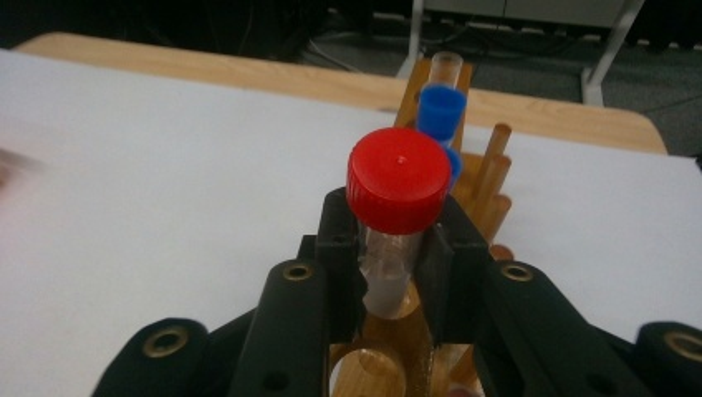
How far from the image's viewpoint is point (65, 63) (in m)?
0.427

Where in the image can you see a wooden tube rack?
[471,176]

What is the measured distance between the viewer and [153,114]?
0.348 metres

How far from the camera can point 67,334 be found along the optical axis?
7.93 inches

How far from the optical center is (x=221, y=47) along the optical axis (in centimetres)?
145.8

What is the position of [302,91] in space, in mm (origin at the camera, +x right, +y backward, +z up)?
(-54, -406, 121)

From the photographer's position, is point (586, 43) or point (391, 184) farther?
point (586, 43)

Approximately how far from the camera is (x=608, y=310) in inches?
7.98

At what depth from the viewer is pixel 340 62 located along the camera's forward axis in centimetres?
169.3

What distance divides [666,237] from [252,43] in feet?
5.046

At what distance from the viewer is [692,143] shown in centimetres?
126.0

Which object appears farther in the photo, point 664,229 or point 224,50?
point 224,50

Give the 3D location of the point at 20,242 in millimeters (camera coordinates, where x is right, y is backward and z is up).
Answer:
(-228, -247, -30)

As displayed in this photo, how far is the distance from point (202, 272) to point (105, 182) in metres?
0.132

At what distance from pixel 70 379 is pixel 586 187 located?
1.146 ft

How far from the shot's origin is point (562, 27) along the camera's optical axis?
5.699 feet

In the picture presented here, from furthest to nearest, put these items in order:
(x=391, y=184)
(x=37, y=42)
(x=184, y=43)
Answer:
(x=184, y=43)
(x=37, y=42)
(x=391, y=184)

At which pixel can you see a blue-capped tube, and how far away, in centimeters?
[442,116], 12.3 centimeters

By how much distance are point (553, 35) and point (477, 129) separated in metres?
1.924
